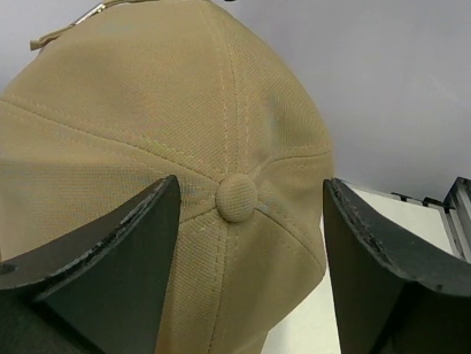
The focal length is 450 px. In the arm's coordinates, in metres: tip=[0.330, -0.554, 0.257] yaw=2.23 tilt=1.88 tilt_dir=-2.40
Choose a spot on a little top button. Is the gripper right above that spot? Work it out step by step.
Little top button: pixel (238, 191)
Where the gripper would land: (236, 243)
Offset right in the picture ≈ -0.003 m
Offset up in the picture ≈ 0.010 m
Picture right, in the arm's axes = (cos(yaw), sin(yaw)) = (cos(2.23), sin(2.23)) = (-0.612, 0.790)
Picture up, in the arm's axes = (-sin(yaw), cos(yaw)) = (-0.790, -0.612)
Move = offset right * picture right + offset up * picture up = -0.003 * (-0.612, 0.790) + 0.010 * (-0.790, -0.612) = (-0.006, -0.008) m
New position = tip + move = (0.330, -0.554) + (-0.006, -0.008) = (0.324, -0.562) m
Length of the move = sqrt((-0.006)^2 + (-0.008)^2) = 0.010 m
Lined up (within 0.02 m)? 0.010 < 0.02, so yes
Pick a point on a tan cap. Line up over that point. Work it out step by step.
Tan cap: pixel (159, 87)
Where the gripper would land: (236, 243)
Offset right in the picture ≈ -0.039 m
Offset up in the picture ≈ 0.033 m
Picture right, in the arm's axes = (cos(yaw), sin(yaw)) = (cos(2.23), sin(2.23)) = (-0.612, 0.790)
Picture up, in the arm's axes = (-sin(yaw), cos(yaw)) = (-0.790, -0.612)
Move = offset right * picture right + offset up * picture up = -0.039 * (-0.612, 0.790) + 0.033 * (-0.790, -0.612) = (-0.002, -0.051) m
New position = tip + move = (0.330, -0.554) + (-0.002, -0.051) = (0.328, -0.605) m
Length of the move = sqrt((-0.002)^2 + (-0.051)^2) = 0.051 m
Lined up already (within 0.02 m)? 0.051 >= 0.02, so no
